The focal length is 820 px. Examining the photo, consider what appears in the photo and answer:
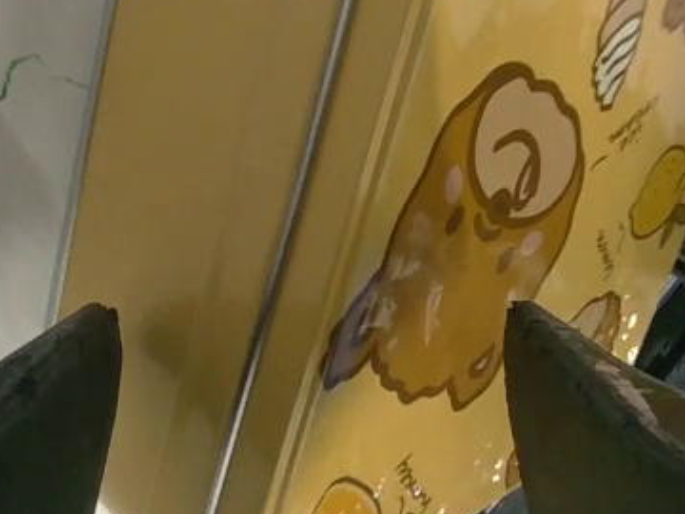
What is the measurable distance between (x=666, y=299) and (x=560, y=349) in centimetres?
38.7

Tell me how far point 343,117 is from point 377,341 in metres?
0.04

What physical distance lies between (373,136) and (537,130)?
0.168 ft

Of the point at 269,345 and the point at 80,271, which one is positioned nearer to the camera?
the point at 269,345

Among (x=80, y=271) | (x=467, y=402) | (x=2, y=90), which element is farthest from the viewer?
(x=467, y=402)

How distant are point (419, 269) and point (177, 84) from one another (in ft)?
0.17

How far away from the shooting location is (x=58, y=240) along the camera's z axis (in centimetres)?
16.4

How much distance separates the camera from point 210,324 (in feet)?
0.47

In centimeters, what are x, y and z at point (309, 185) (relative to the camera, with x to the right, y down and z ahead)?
(-0.5, -1.1, 12.7)

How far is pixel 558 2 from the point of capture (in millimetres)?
144

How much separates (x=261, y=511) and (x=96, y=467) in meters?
0.03

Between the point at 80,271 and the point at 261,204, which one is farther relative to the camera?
the point at 80,271

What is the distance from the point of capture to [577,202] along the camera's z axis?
7.52 inches

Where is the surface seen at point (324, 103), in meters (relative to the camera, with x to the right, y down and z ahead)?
(-0.003, -0.023, 0.122)

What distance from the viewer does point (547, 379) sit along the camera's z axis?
0.382 feet

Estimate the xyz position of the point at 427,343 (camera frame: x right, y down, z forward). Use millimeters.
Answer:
(16, 17, 162)

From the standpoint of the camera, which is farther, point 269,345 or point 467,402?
point 467,402

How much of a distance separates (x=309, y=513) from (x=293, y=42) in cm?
8.4

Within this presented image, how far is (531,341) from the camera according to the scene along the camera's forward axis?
4.89 inches

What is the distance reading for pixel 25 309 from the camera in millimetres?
166

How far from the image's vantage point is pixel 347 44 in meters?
0.12

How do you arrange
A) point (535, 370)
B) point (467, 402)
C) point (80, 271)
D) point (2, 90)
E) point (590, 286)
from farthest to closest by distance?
point (590, 286) > point (467, 402) > point (80, 271) > point (2, 90) > point (535, 370)

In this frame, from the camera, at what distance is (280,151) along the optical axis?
0.13 m
